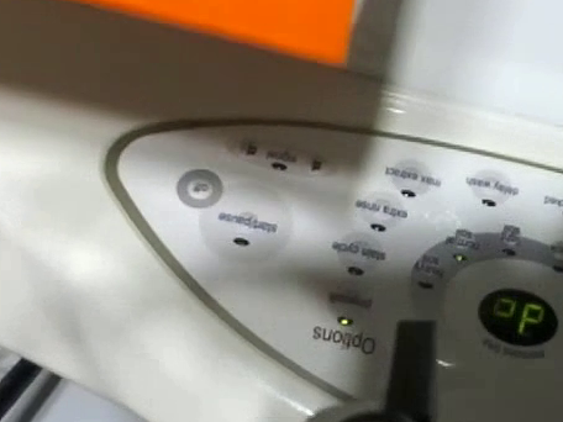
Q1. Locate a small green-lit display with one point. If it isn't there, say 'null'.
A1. column 519, row 316

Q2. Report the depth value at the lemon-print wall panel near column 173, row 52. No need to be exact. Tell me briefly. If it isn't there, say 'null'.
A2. null

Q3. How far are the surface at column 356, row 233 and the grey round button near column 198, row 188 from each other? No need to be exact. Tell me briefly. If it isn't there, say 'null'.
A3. My estimate is 7 cm.

